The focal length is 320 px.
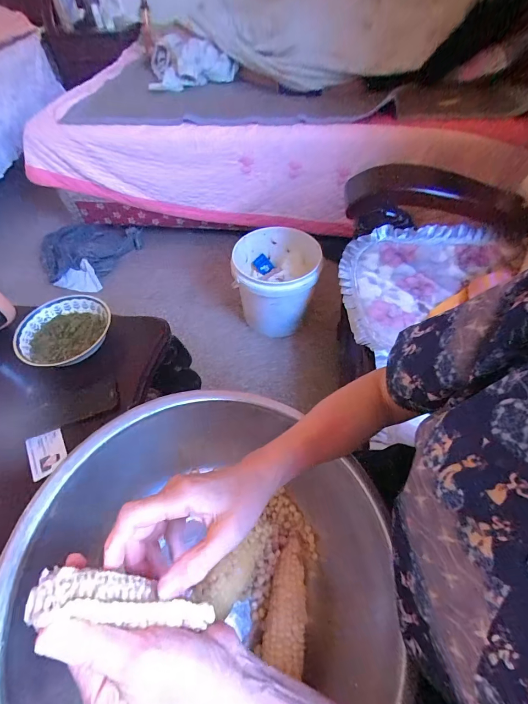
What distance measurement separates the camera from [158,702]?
0.634ft

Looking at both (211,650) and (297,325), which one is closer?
(211,650)

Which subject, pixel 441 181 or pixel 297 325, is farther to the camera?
pixel 297 325

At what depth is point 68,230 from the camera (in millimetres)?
1471

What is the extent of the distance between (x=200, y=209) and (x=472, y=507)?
149.0 cm

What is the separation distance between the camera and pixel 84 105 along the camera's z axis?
143.0 centimetres

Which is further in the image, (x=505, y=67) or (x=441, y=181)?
(x=505, y=67)

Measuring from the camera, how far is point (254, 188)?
133.8 centimetres

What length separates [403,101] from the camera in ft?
4.000

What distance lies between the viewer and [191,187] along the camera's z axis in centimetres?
136.6

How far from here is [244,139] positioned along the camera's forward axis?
1217mm

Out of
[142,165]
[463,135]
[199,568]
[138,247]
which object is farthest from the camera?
[138,247]

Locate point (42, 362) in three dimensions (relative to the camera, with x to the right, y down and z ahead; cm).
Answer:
(-40.5, 2.0, 59.0)

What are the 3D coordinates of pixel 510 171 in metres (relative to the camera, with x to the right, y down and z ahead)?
(0.887, -0.650, 1.161)

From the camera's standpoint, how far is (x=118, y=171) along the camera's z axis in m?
1.365

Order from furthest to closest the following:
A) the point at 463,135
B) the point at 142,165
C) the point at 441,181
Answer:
the point at 142,165 > the point at 463,135 > the point at 441,181

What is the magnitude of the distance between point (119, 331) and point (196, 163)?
90.8 centimetres

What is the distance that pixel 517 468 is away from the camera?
203 millimetres

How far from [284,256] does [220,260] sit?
0.379m

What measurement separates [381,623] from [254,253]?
3.476 feet

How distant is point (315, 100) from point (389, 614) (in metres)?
1.865

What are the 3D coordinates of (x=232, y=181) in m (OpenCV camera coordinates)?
(-0.127, -0.697, 1.322)

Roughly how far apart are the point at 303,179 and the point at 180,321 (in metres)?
0.751
